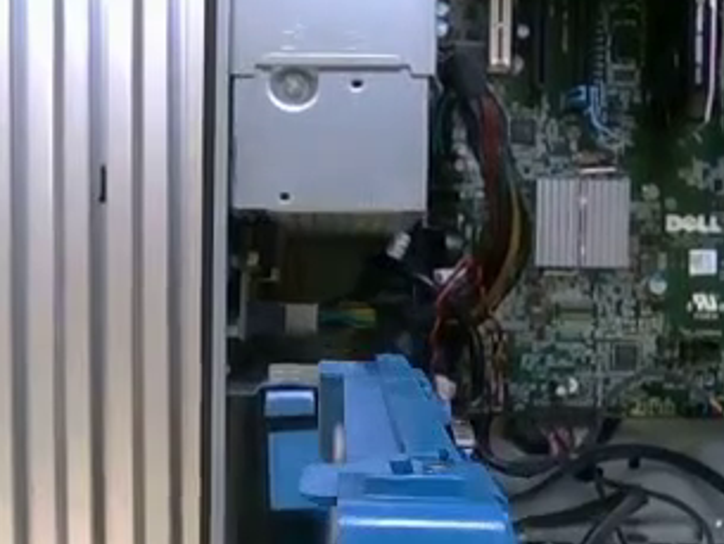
Which is at less depth: pixel (418, 46) or pixel (20, 540)? Tell me briefly.
Pixel (418, 46), it seems.
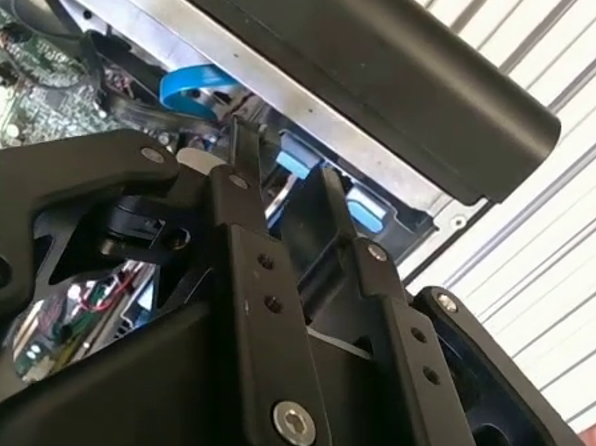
Which is at less depth: pixel (286, 61) or pixel (523, 60)? Tell me briefly.
Pixel (286, 61), it seems.
